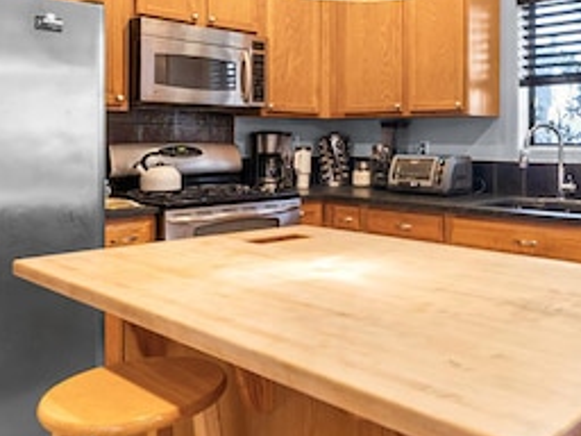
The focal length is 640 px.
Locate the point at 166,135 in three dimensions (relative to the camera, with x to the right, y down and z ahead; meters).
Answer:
(-0.67, -0.50, 3.98)

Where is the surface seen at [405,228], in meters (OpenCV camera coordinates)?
(0.61, 0.05, 3.38)

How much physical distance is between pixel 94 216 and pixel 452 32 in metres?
2.02

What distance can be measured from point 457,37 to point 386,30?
55 centimetres

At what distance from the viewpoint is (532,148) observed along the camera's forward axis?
3479mm

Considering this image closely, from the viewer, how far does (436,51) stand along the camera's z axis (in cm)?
356

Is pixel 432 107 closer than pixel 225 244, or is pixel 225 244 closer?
pixel 225 244

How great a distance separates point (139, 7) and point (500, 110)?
2.04 metres

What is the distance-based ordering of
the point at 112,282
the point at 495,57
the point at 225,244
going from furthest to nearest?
the point at 495,57 → the point at 225,244 → the point at 112,282

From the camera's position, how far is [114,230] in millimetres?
3226

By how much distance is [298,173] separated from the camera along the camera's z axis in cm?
431

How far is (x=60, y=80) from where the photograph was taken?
2871 mm

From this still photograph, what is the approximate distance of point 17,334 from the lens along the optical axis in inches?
114

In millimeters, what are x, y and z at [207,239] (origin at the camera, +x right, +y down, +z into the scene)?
(-238, 59, 2193)

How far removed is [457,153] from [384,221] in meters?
0.78

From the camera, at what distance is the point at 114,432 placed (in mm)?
1419

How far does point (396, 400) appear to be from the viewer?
0.84m

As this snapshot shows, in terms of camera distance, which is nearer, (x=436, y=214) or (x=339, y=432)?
(x=339, y=432)

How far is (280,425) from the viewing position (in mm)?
1554

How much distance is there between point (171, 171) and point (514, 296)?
8.67 feet

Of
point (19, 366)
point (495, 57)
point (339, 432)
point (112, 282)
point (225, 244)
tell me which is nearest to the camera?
point (339, 432)

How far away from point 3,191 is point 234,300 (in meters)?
1.72

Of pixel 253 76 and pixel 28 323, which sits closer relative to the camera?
pixel 28 323
